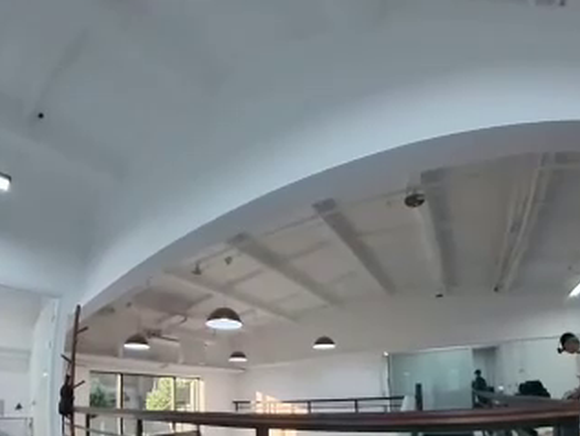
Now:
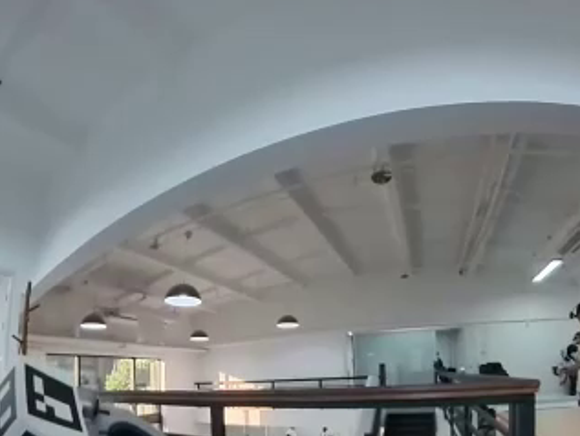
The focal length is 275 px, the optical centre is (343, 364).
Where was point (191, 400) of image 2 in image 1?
[228, 420]
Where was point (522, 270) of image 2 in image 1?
[558, 284]
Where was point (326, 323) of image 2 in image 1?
[362, 343]
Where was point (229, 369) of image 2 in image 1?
[266, 389]
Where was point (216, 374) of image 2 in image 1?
[254, 394]
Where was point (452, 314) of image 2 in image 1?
[489, 332]
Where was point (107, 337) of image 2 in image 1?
[149, 357]
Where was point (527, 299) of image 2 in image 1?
[565, 314]
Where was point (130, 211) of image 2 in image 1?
[175, 241]
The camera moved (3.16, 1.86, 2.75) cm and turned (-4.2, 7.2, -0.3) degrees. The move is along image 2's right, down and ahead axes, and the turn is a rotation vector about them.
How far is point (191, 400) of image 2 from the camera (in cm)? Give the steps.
Match in image 1: (228, 420)
Lens distortion: too large to triangulate
Depth by eye ≈ 121.9 cm
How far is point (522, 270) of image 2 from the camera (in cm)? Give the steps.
Match in image 1: (558, 284)
Lens distortion: too large to triangulate
Depth by eye ≈ 517.3 cm
